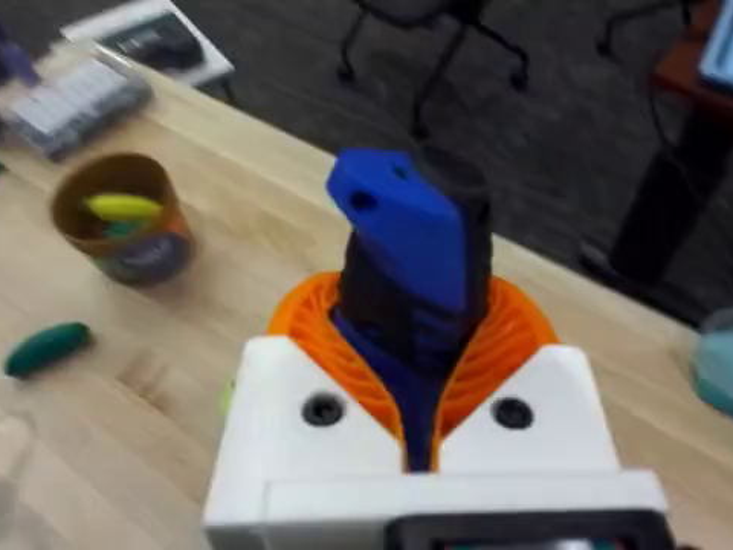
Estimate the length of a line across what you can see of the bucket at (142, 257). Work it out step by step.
True size ≈ 16.7 cm
Opposite edges: (93, 161), (148, 283)
Apparent size = √((148 - 93)² + (283 - 161)²) = 134 px
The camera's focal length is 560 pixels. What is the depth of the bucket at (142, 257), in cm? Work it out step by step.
Depth = focal length × true size / apparent size = 560 × 16.7 / 134 = 69.8 cm
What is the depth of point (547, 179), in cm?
210.4
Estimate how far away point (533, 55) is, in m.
2.531
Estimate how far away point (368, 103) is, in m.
2.340
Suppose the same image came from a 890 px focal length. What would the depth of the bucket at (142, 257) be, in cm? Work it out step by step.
Depth = focal length × true size / apparent size = 890 × 16.7 / 134 = 110.9 cm
